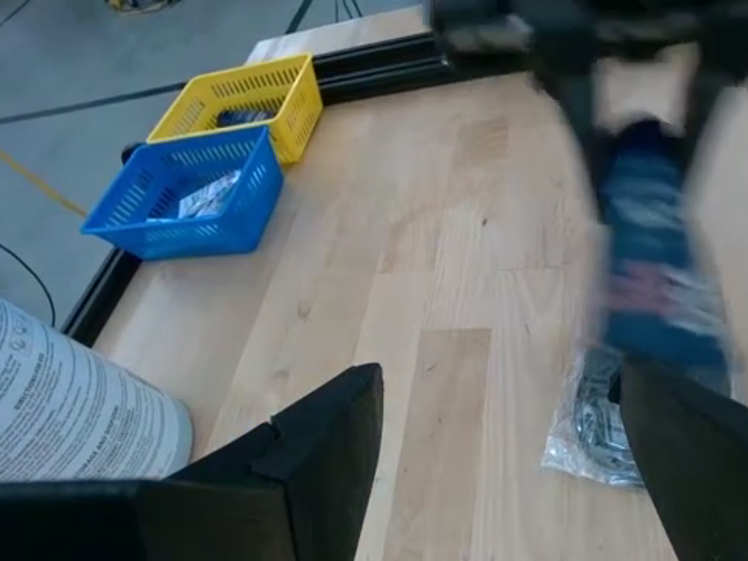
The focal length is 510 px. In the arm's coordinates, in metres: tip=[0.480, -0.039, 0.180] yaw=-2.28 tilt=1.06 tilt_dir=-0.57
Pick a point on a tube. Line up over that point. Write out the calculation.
Tube: pixel (653, 234)
Spot straight below the gripper: (563, 555)
Offset right in the image ≈ 0.052 m
Offset up in the image ≈ 0.073 m
Image right, in the arm's axes = (cos(yaw), sin(yaw)) = (cos(-2.28), sin(-2.28)) = (-0.651, -0.759)
Image up, in the arm's axes = (-sin(yaw), cos(yaw)) = (0.759, -0.651)
Move = offset right * image right + offset up * image up = 0.052 * (-0.651, -0.759) + 0.073 * (0.759, -0.651) = (0.022, -0.087) m
Goal = tip + move = (0.480, -0.039) + (0.022, -0.087) = (0.502, -0.126) m
Length of the move = sqrt(0.022^2 + (-0.087)^2) = 0.090 m
Lined up to begin with (within 0.02 m)? 0.090 >= 0.02, so no
